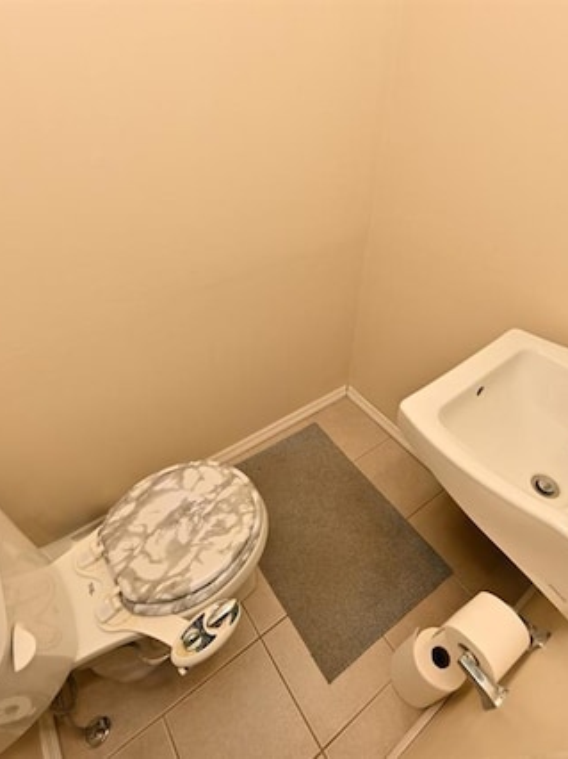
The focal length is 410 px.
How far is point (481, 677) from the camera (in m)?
0.65
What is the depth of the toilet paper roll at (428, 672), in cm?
86.8
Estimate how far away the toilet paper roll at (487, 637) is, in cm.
66.9
